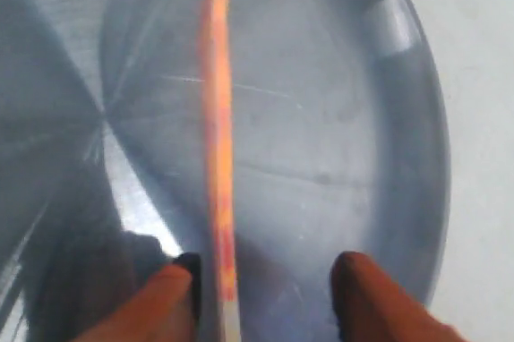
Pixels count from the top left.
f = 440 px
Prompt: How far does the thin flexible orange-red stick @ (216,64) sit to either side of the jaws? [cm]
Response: 2.0 cm left.

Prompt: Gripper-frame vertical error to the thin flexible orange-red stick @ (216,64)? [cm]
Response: 5.1 cm up.

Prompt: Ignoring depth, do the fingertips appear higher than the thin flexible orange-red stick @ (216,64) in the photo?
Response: No.

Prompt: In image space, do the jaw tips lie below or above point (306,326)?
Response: Above.

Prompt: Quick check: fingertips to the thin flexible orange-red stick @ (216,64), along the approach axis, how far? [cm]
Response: Around 6.4 cm.

